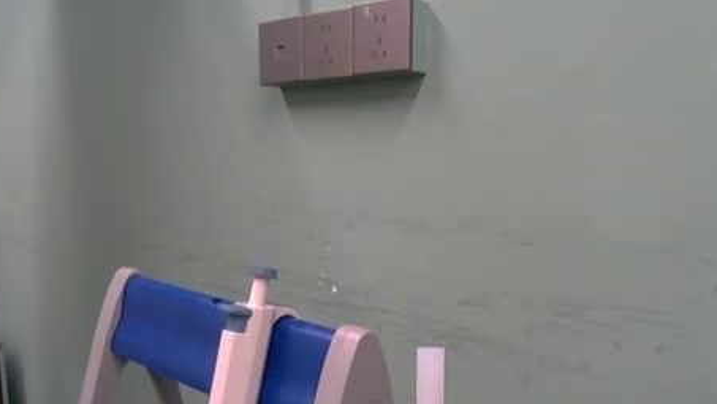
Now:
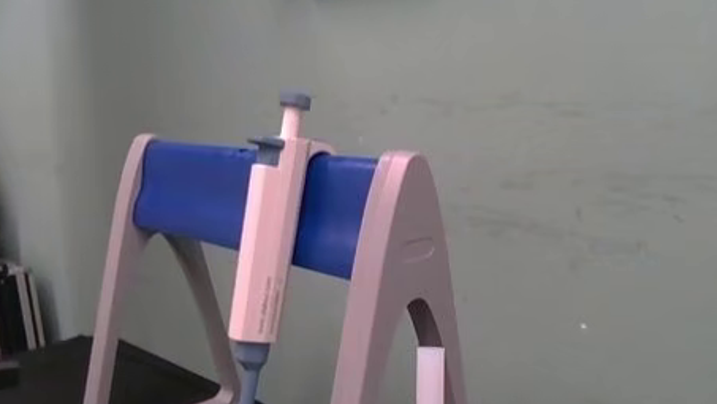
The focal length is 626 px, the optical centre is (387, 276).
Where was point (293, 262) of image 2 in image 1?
out of view
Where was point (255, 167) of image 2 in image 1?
[226, 332]
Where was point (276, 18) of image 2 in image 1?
[255, 131]
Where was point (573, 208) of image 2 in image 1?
[524, 328]
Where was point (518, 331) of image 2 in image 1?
out of view
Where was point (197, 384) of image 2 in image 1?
out of view
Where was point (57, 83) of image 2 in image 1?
[42, 169]
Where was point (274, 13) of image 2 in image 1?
[254, 127]
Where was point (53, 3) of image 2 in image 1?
[43, 96]
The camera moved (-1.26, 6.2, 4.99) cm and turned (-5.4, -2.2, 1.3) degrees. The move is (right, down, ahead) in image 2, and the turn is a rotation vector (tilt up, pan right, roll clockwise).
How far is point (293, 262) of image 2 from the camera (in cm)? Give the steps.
In image 1: out of view, so can't triangulate
Depth by eye ~ 37.5 cm
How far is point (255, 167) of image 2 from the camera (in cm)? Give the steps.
In image 1: (226, 332)
Lens distortion: small
Corrected for the turn = (226, 332) rotated by (5.4, 2.2, -1.3) degrees = (253, 276)
Disparity in y = 276 - 167 = 109 px
Pixels from centre = 276 - 276 = 0 px
Depth = (focal length * move down - pixels from centre * move ahead) / disparity = (626 * 6.2 - 0 * 4.99) / 109 = (3881.2 - 0) / 109 = 3881.2 / 109 = 35.6 cm
